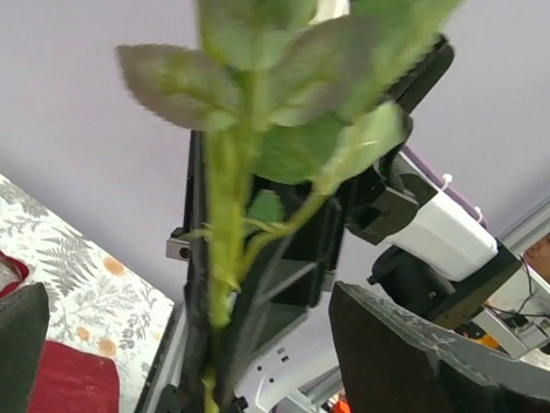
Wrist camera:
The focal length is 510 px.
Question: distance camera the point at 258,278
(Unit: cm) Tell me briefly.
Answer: 16.4 cm.

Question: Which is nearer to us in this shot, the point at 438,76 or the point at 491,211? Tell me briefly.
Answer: The point at 438,76 is closer.

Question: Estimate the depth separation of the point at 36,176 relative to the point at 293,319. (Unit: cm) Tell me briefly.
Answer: Depth difference is 59.1 cm.

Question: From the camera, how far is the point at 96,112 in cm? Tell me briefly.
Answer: It's 76.6 cm away.

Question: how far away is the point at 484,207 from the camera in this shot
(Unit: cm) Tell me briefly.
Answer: That's 81.7 cm.

